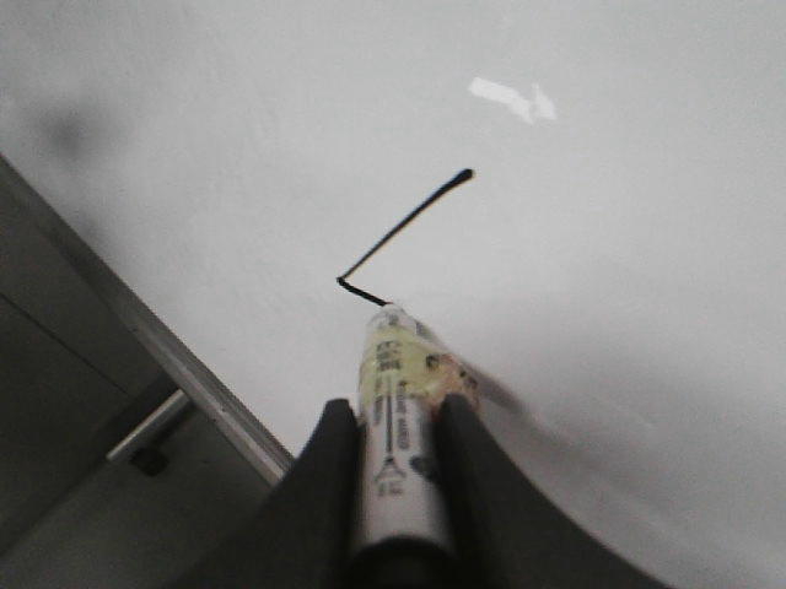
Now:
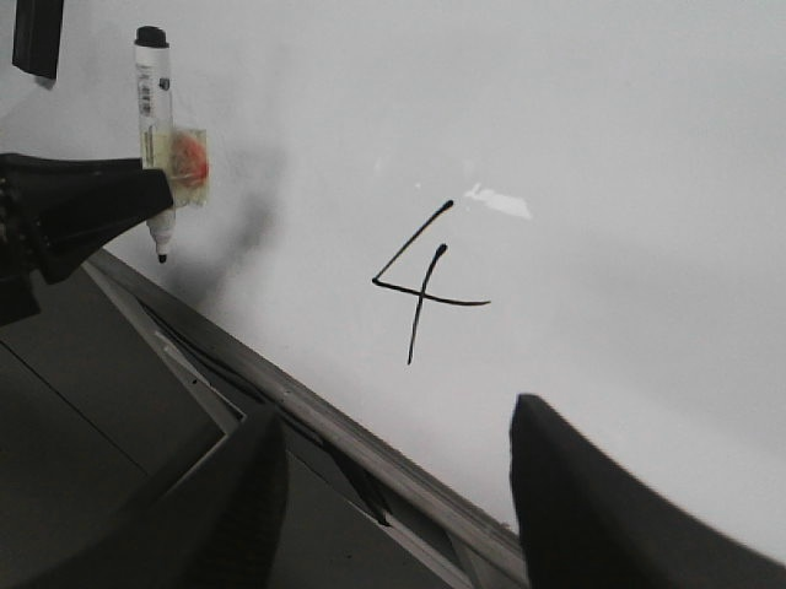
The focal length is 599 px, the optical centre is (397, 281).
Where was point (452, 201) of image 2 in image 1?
[470, 170]
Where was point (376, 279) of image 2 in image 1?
[342, 279]
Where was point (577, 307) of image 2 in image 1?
[687, 398]
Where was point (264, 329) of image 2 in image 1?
[195, 318]
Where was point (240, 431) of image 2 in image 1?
on the gripper
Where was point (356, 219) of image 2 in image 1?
[316, 181]
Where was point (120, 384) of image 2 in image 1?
[91, 306]
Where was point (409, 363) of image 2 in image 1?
hidden
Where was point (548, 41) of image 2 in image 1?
out of view
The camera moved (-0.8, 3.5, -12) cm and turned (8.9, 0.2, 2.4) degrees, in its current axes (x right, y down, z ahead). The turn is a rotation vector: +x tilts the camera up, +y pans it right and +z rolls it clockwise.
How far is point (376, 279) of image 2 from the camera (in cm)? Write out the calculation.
Same point in image 1: (342, 279)
Lens distortion: small
Without the rotation = (342, 279) rotated by (-8.9, -0.2, -2.4) degrees = (341, 375)
Disparity in y = 375 - 279 = 96 px
Pixels from centre = 375 - 281 = 94 px
Depth = (focal length * move down - pixels from centre * move ahead) / disparity = (599 * 3.5 - 94 * (-12)) / 96 = (2096.5 - (-1128)) / 96 = 3224.5 / 96 = 33.6 cm
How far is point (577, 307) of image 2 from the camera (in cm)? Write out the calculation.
Same point in image 1: (687, 398)
Lens distortion: small
Without the rotation = (687, 398) rotated by (-8.9, -0.2, -2.4) degrees = (703, 485)
Disparity in y = 485 - 307 = 178 px
Pixels from centre = 485 - 281 = 204 px
Depth = (focal length * move down - pixels from centre * move ahead) / disparity = (599 * 3.5 - 204 * (-12)) / 178 = (2096.5 - (-2448)) / 178 = 4544.5 / 178 = 25.5 cm
